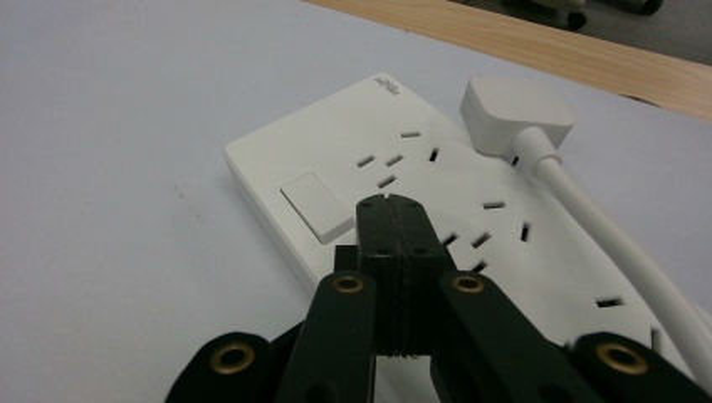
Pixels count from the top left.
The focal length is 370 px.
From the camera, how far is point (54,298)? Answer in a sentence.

Relative to the camera, point (54,298) sits at a depth of 0.136 m.

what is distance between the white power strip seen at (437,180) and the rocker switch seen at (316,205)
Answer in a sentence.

The vector from the white power strip seen at (437,180) to the rocker switch seen at (316,205) has a length of 0.045 m.

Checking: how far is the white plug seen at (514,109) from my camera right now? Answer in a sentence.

The white plug seen at (514,109) has a depth from the camera of 0.133 m.

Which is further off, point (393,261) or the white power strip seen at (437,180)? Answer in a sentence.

As for point (393,261) and the white power strip seen at (437,180), the farther away is the white power strip seen at (437,180).

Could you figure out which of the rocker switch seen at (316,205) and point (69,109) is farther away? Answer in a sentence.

Checking the rocker switch seen at (316,205) against point (69,109), the farther from the camera turns out to be point (69,109).

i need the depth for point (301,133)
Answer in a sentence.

Relative to the camera, point (301,133) sits at a depth of 0.150 m.

